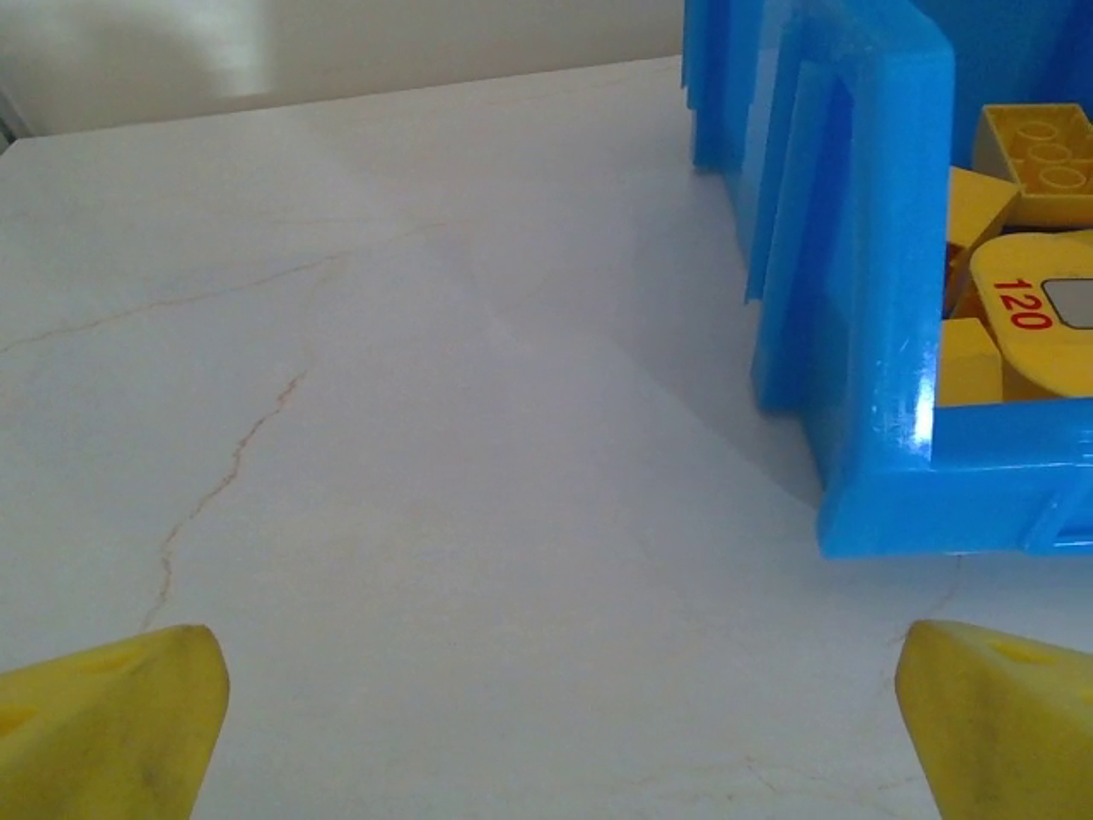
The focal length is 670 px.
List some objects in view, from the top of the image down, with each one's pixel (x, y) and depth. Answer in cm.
blue plastic bin: [834, 128]; 13.6 cm
yellow toy brick: [1046, 151]; 23.1 cm
yellow toy brick: [979, 209]; 19.4 cm
yellow toy brick: [1035, 291]; 17.1 cm
yellow toy brick: [970, 368]; 16.0 cm

